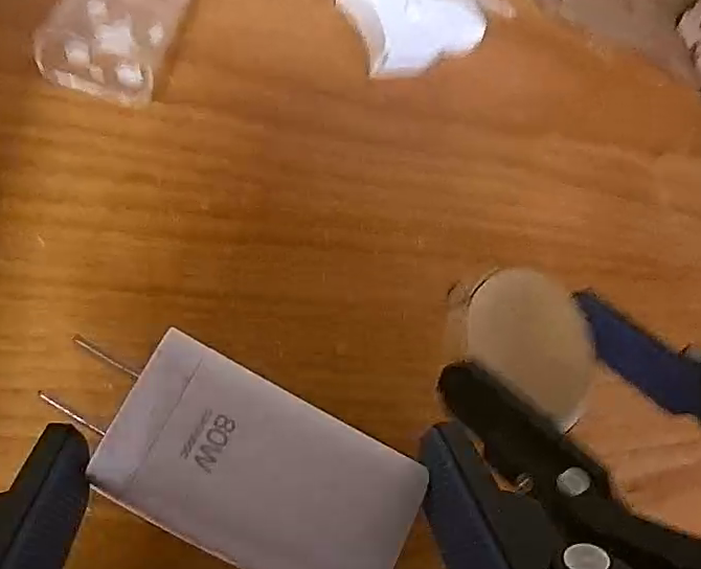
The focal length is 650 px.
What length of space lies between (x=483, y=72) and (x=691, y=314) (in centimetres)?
19.1

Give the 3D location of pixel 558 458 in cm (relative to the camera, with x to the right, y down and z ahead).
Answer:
(5.0, 4.1, 14.3)

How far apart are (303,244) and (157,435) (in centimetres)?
15.8

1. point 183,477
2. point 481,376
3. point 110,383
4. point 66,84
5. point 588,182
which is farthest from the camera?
point 588,182

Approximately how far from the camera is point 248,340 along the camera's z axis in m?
0.231

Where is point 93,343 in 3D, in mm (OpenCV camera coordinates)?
(-87, 21, 206)

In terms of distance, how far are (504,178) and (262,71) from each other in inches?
5.21

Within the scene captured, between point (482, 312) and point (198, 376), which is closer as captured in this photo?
point (198, 376)

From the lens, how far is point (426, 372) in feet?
0.852

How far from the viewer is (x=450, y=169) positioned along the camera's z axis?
1.000ft

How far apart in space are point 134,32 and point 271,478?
219 millimetres

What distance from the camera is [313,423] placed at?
0.111m

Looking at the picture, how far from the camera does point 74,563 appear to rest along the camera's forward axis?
0.179 meters

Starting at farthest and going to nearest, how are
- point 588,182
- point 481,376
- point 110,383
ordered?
point 588,182 > point 110,383 > point 481,376

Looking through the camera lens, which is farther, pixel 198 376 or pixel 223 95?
pixel 223 95

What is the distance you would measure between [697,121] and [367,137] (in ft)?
1.055

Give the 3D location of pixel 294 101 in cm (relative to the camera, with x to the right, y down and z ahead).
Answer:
(-2.4, -8.2, 27.9)

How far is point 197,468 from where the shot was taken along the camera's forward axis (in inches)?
4.08

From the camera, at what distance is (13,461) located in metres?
0.181

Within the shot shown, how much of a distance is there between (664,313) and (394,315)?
185 millimetres

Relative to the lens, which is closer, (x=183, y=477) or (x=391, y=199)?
(x=183, y=477)

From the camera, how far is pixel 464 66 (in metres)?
0.339

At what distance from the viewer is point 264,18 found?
29.0cm
